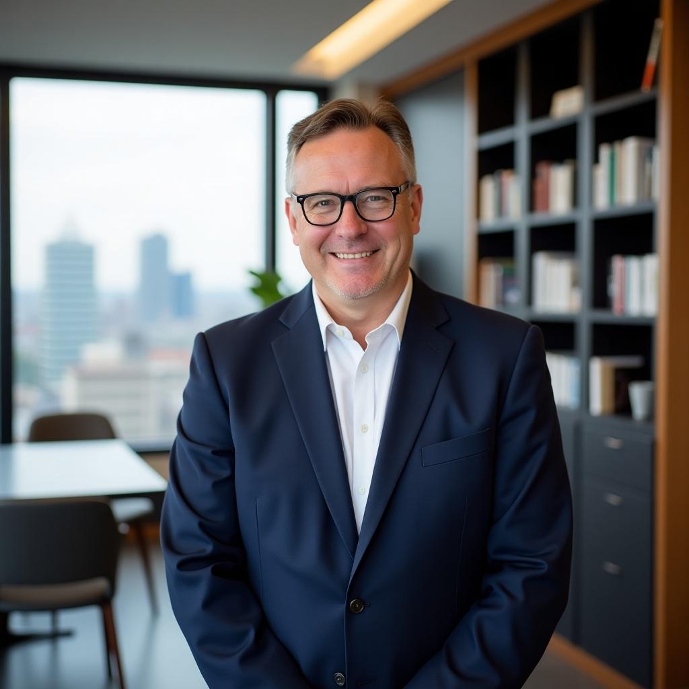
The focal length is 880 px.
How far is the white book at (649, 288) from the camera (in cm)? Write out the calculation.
Edges: (651, 254), (650, 316)
Physical span ≈ 26.2 cm
Span in pixels = √((651 - 650)² + (316 - 254)²) = 62 px
Depth = focal length · physical span / span in pixels = 880 · 26.2 / 62 = 371.9 cm
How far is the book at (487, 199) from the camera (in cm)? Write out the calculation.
Edges: (488, 174), (487, 223)
Physical span ≈ 27.6 cm
Span in pixels = √((488 - 487)² + (223 - 174)²) = 49 px
Depth = focal length · physical span / span in pixels = 880 · 27.6 / 49 = 495.7 cm
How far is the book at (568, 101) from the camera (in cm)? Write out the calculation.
Edges: (551, 101), (583, 101)
Physical span ≈ 15.8 cm
Span in pixels = 583 - 551 = 32 px
Depth = focal length · physical span / span in pixels = 880 · 15.8 / 32 = 434.5 cm
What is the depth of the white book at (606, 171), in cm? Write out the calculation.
Edges: (605, 144), (607, 207)
Physical span ≈ 28.2 cm
Span in pixels = √((607 - 605)² + (207 - 144)²) = 63 px
Depth = focal length · physical span / span in pixels = 880 · 28.2 / 63 = 393.9 cm
